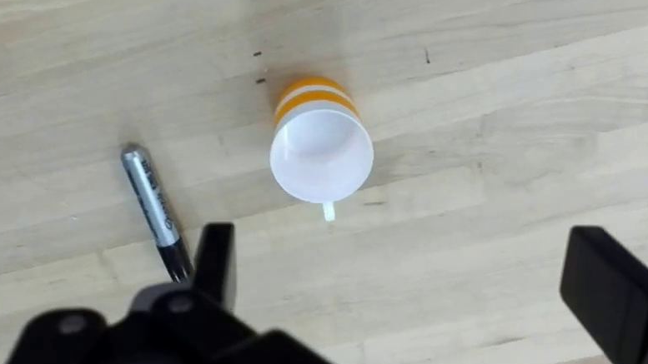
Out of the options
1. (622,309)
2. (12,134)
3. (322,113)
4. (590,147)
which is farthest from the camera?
(590,147)

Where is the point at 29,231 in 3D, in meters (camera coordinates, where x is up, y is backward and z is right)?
(-0.044, -0.533, -0.264)

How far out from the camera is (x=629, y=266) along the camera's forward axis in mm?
138

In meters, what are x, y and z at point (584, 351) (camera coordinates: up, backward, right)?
(-0.174, -0.646, 0.266)

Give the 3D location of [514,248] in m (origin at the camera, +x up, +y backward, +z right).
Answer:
(-0.062, -0.583, 0.177)

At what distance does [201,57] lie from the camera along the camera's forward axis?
475 millimetres

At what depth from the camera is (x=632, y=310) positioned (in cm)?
13.4

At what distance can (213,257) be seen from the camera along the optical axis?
0.135m

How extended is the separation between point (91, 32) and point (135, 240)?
19.0 cm

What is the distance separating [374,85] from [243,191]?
0.146 metres

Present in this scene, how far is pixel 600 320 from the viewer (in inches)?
5.77

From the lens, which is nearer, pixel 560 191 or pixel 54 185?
pixel 54 185

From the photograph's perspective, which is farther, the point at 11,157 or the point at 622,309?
the point at 11,157

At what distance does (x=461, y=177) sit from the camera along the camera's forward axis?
1.786ft

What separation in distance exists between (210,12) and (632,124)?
0.363m

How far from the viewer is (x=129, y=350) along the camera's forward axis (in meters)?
0.108

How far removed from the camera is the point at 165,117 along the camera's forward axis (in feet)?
1.625

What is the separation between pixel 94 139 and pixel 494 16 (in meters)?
0.335

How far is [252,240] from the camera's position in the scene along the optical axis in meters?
0.556

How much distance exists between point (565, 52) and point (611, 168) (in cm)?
12.1

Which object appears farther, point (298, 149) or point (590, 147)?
point (590, 147)

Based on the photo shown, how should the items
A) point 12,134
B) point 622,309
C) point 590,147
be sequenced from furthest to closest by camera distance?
point 590,147 → point 12,134 → point 622,309
